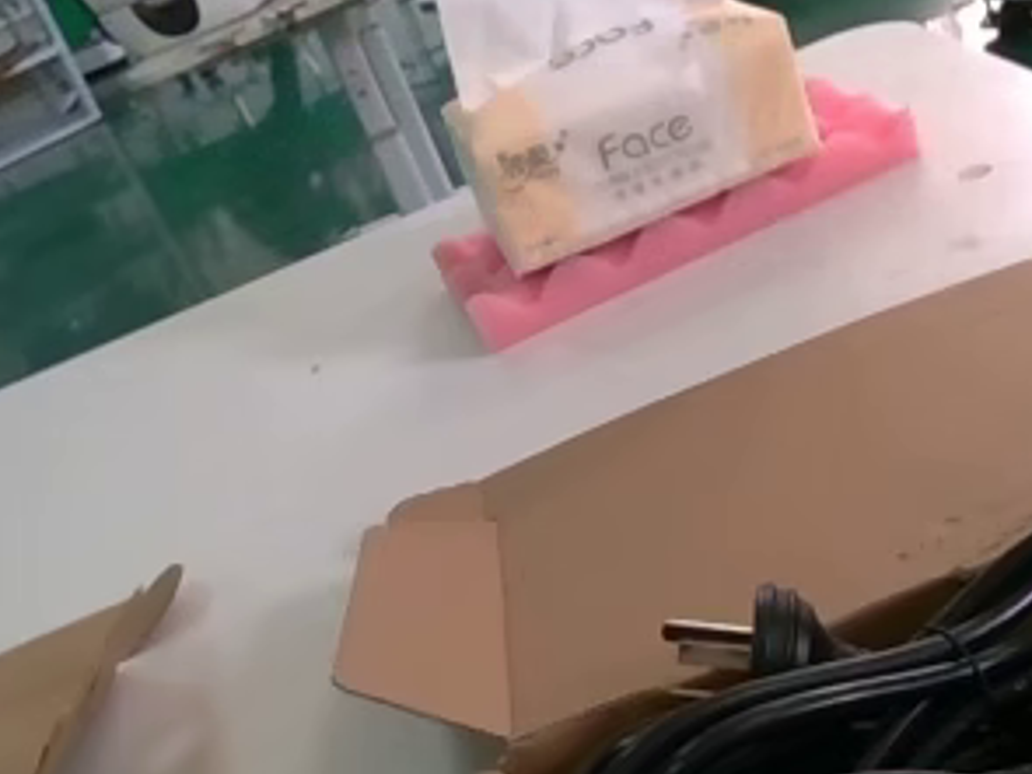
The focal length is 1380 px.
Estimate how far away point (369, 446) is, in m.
0.643
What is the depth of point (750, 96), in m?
0.629
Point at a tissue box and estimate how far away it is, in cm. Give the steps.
Pixel: (620, 124)
Edges: (454, 119), (769, 14)
Apparent span = sqrt((769 - 454)^2 + (119 - 14)^2) = 332 px
Actual span: about 15.2 cm
Depth = focal length * actual span / apparent span = 1380 * 15.2 / 332 = 63.2 cm
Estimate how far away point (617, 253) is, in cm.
65.7
